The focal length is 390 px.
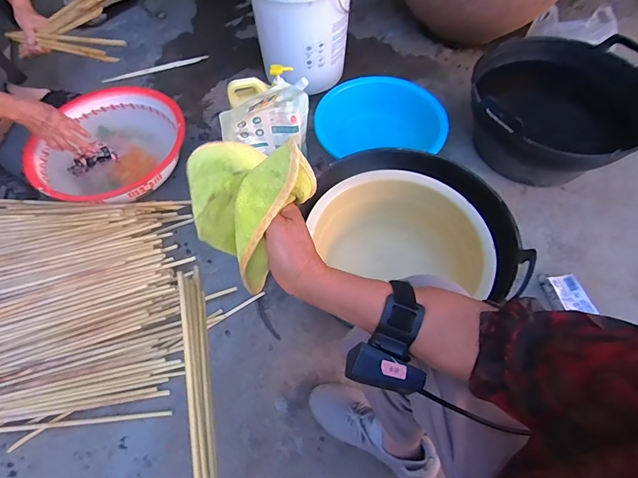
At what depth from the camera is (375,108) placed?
3.365 feet

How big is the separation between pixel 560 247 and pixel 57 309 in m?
1.048

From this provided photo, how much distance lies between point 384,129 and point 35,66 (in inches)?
38.14

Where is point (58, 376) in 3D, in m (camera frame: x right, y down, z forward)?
(-0.501, 0.263, 0.728)

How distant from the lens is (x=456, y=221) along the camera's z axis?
0.786 meters

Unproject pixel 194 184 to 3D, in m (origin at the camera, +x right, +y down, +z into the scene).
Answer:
(-0.132, -0.058, 0.401)

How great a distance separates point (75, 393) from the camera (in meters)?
0.729

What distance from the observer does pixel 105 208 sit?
2.893ft

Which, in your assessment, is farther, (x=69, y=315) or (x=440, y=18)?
(x=440, y=18)

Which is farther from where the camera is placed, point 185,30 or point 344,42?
point 185,30

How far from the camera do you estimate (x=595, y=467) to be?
0.216m

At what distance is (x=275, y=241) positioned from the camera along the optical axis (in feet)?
1.171

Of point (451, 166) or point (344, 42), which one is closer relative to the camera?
point (451, 166)

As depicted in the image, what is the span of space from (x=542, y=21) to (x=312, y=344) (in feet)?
3.776

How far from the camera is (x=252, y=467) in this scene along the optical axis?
67.1 cm

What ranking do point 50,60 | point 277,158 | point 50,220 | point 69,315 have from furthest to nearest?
point 50,60, point 50,220, point 69,315, point 277,158

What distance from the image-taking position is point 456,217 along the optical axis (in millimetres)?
783

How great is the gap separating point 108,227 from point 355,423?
0.665 m

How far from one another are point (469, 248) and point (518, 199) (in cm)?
25.4

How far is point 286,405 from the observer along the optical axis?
0.740 metres

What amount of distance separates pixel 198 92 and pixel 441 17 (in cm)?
77.2

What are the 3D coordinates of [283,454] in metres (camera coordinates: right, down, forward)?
(-0.064, 0.382, 0.692)

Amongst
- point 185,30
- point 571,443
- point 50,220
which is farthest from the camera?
point 185,30
